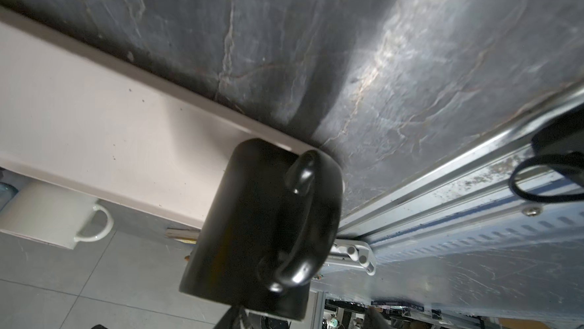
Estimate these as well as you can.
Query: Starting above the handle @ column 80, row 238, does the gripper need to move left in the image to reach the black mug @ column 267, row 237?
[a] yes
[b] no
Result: b
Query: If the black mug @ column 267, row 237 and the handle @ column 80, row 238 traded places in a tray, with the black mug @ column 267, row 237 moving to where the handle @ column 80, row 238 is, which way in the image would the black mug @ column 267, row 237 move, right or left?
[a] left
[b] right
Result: a
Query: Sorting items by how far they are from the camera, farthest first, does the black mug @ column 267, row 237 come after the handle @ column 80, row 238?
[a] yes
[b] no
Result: a
